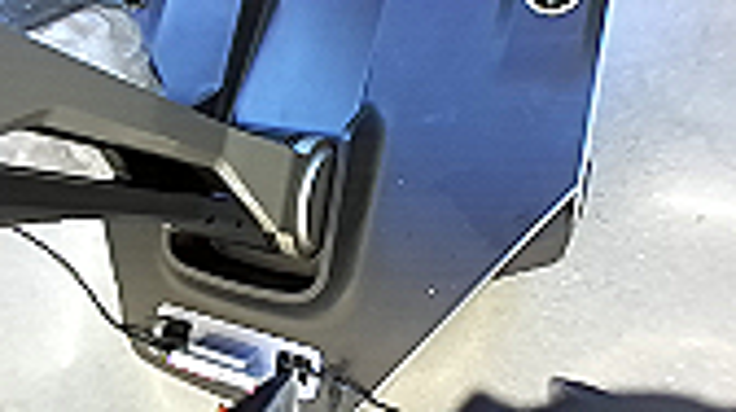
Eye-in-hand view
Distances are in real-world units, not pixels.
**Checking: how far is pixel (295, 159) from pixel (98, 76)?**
0.162 m.

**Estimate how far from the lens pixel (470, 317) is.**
0.663 m.

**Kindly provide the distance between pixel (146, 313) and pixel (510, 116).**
0.505 m.

